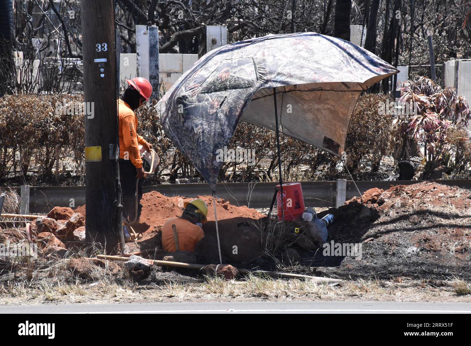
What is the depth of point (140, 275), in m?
12.305
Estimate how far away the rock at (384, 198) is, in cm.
1681.2
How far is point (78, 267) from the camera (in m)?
12.695
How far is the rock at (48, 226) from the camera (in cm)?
1533.6
